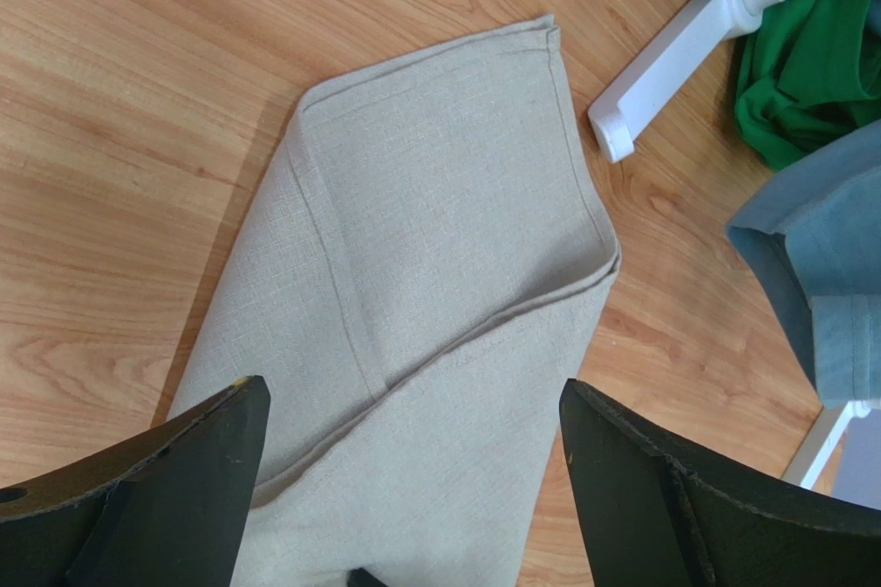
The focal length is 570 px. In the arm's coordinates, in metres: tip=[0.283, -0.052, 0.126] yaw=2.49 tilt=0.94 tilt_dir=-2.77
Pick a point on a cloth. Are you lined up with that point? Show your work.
Cloth: at (848, 232)
Where the gripper would land if it went straight down: (261, 338)
Gap right in the picture ≈ 0.307 m
Gap up in the picture ≈ 0.053 m
Picture right, in the arm's axes = (cos(yaw), sin(yaw)) = (cos(2.49), sin(2.49)) = (-0.795, 0.606)
Picture up, in the arm's axes = (-sin(yaw), cos(yaw)) = (-0.606, -0.795)
Move = gap right * picture right + gap up * picture up = 0.307 * (-0.795, 0.606) + 0.053 * (-0.606, -0.795) = (-0.276, 0.144) m
Goal = tip + move = (0.283, -0.052) + (-0.276, 0.144) = (0.007, 0.092) m
Length of the move = sqrt((-0.276)^2 + 0.144^2) = 0.311 m
Lined up (within 0.02 m)? 0.311 >= 0.02, so no
